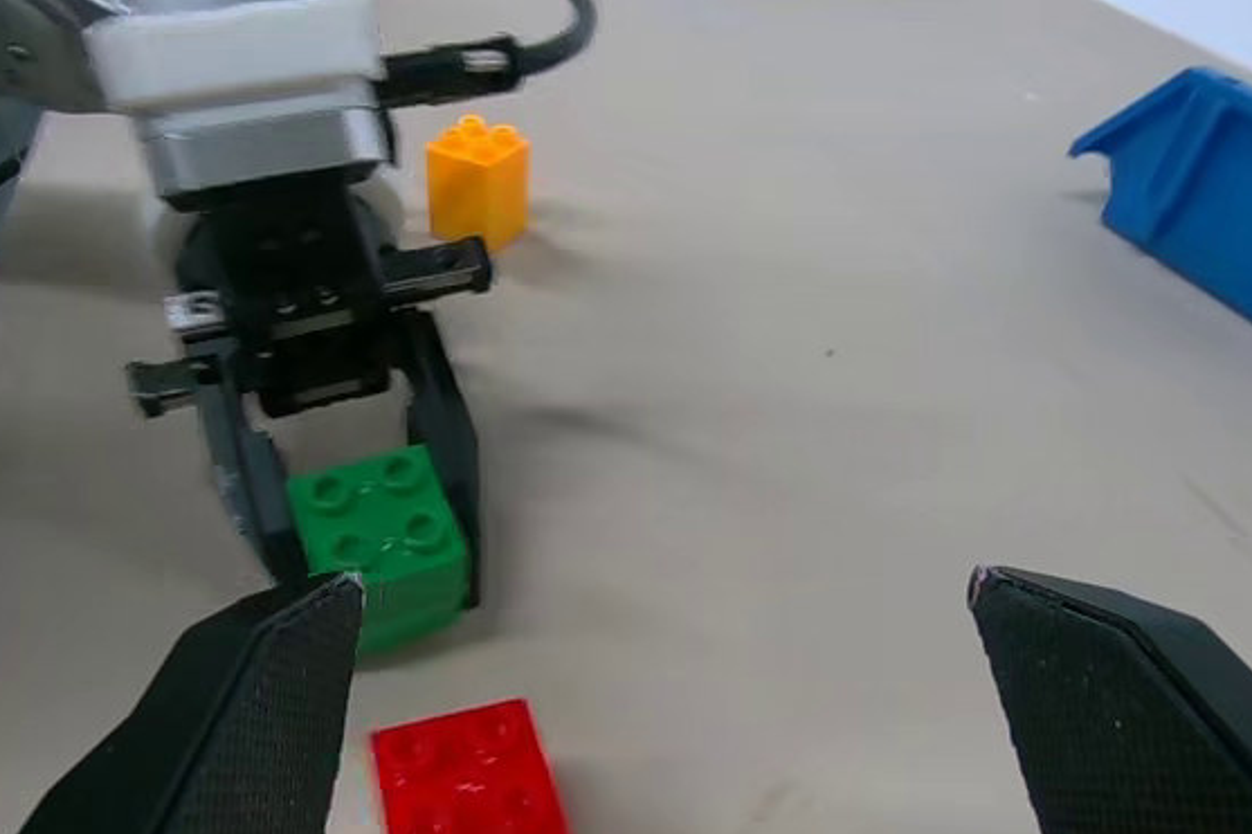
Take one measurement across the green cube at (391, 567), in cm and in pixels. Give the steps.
Actual span ≈ 4.2 cm
Endpoints: (358, 463), (414, 639)
Apparent span = sqrt((414 - 358)^2 + (639 - 463)^2) = 185 px
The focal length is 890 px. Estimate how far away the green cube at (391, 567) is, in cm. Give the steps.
Depth = focal length * actual span / apparent span = 890 * 4.2 / 185 = 20.2 cm
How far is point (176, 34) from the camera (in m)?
0.140
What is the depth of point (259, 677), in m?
0.072
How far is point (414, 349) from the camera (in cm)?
21.7
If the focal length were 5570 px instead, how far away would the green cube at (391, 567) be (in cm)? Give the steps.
Depth = focal length * actual span / apparent span = 5570 * 4.2 / 185 = 126.5 cm
